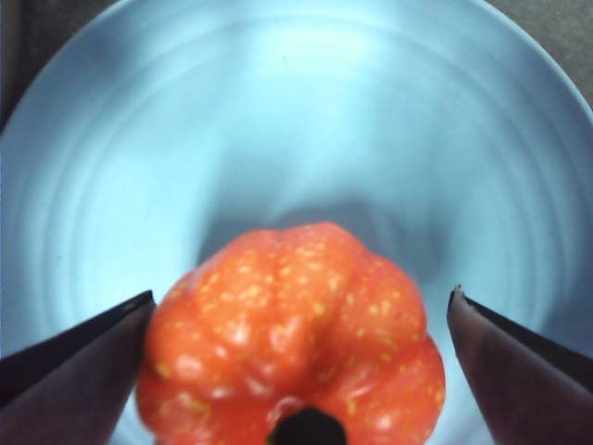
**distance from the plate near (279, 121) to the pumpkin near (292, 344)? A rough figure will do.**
Best guess: 8 cm.

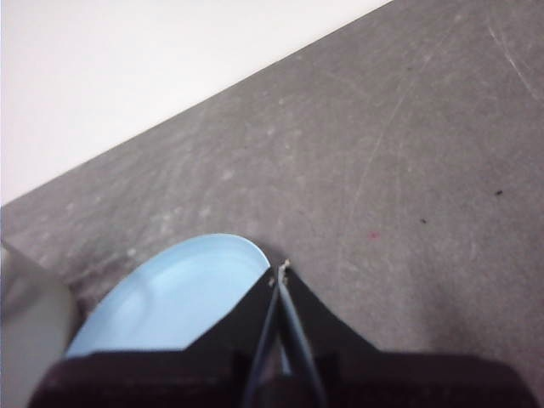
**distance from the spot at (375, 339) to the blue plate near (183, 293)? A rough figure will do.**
Best guess: 18 cm.

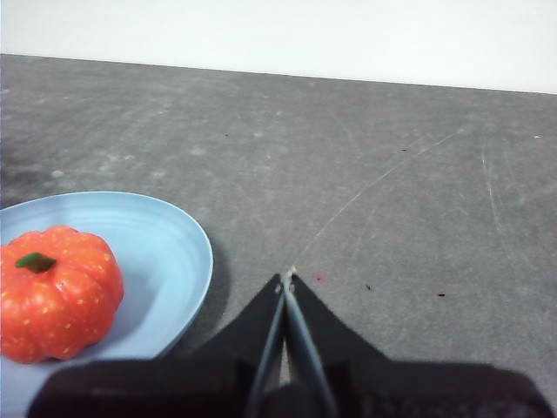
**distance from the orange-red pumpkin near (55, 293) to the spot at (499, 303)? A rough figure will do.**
Best guess: 28 cm.

